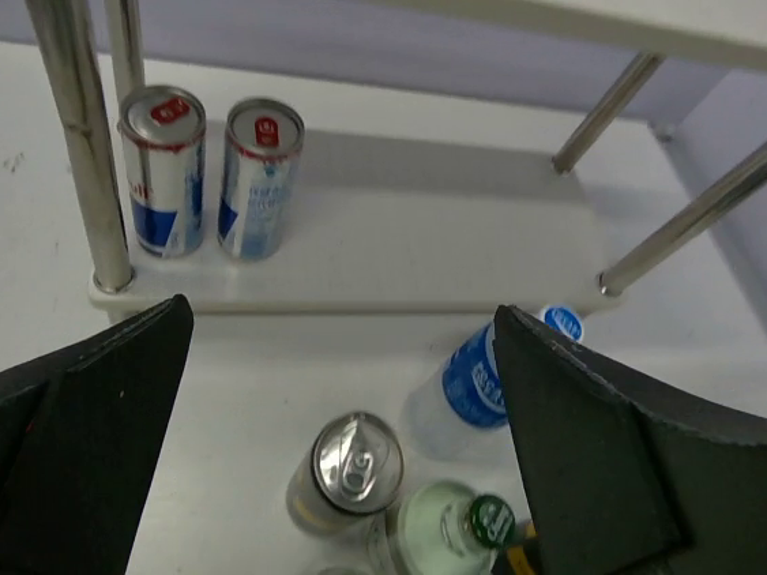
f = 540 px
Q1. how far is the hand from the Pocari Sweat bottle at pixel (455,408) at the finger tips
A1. 274 mm.

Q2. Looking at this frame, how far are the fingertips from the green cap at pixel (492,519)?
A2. 203 mm.

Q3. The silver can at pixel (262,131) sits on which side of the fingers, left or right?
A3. Left.

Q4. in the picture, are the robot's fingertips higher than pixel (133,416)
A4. Yes.

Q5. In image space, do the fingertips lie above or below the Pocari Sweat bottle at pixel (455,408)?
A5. Above.

